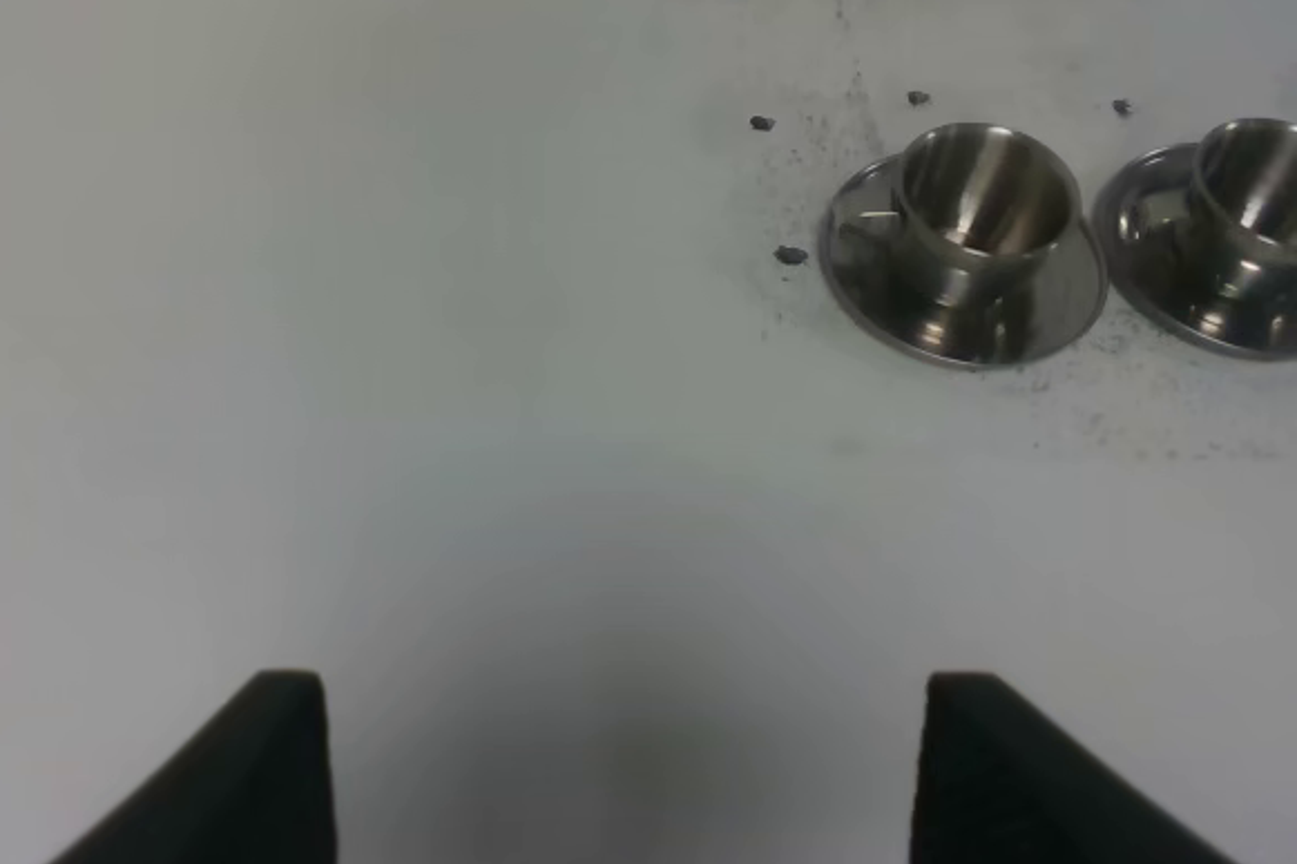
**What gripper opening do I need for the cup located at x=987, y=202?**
5.7cm

